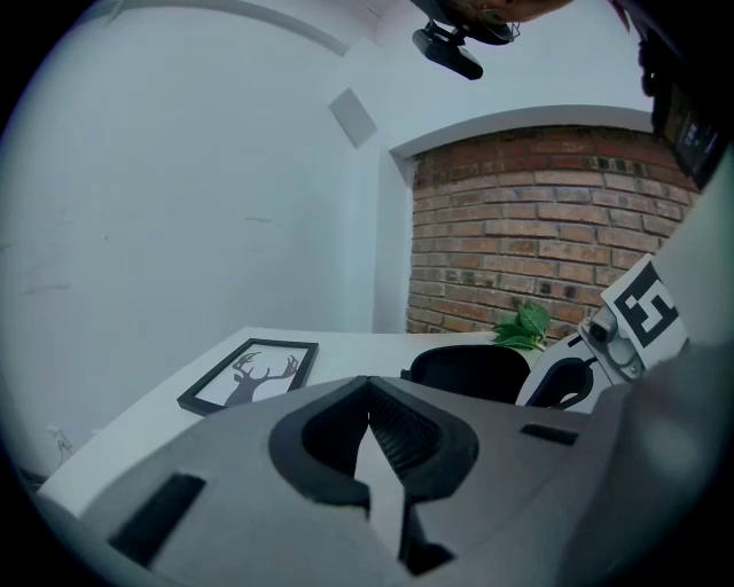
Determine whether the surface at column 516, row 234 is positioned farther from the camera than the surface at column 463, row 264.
no

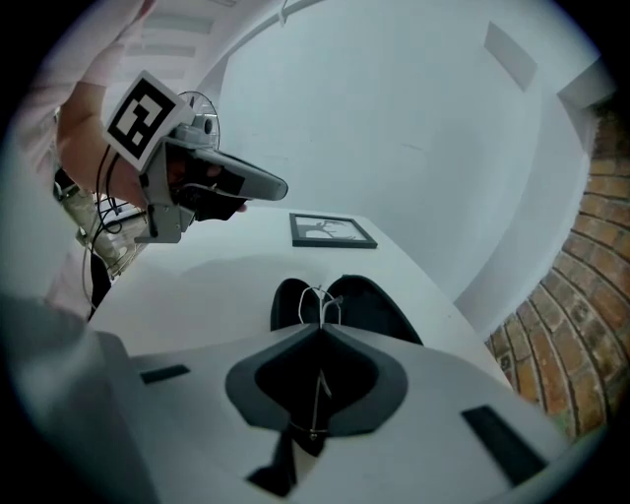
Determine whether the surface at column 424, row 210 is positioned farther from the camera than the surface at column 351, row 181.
no

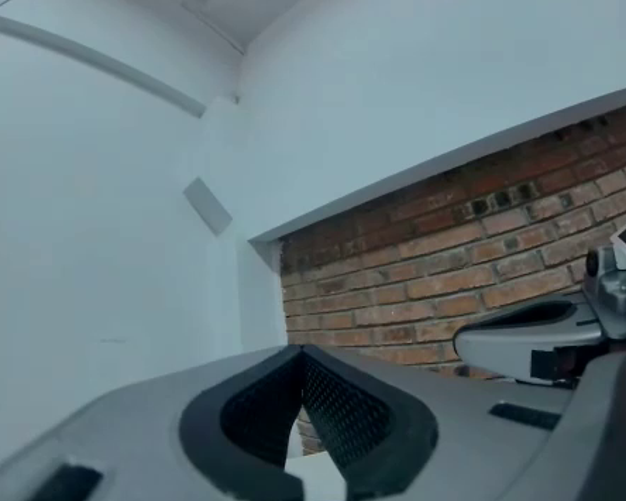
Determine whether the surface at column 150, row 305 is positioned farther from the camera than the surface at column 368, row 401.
yes

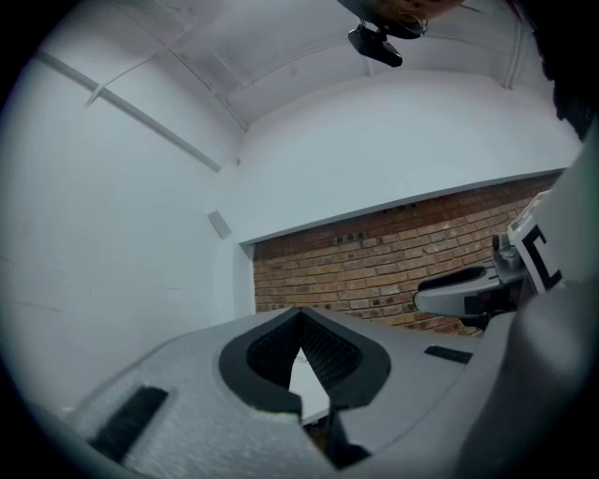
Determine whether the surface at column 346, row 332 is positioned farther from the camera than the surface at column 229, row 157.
no

